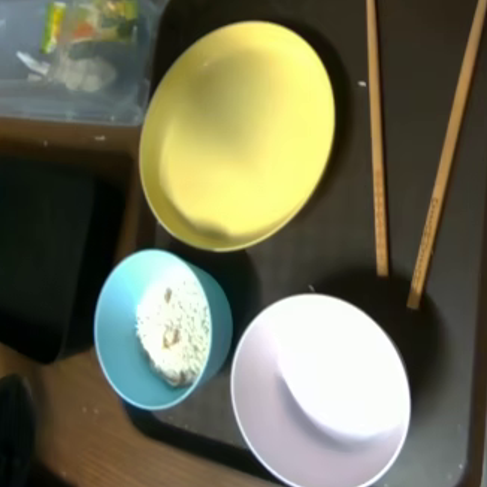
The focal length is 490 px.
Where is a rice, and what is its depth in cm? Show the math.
Position in the image: (174, 329)
Edge pixels: (173, 274), (173, 386)
Size in pixels = 386 − 274 = 112 px
True size ≈ 9.1 cm
Distance from the camera = focal length × true size ÷ size in pixels = 490 × 9.1 ÷ 112 = 39.8 cm
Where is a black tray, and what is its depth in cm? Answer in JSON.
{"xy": [317, 256], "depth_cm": 35.3}
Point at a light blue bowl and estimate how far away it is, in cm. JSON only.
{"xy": [141, 387], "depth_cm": 39.2}
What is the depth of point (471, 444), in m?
0.29
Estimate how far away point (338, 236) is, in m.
0.35
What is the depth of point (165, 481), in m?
0.40
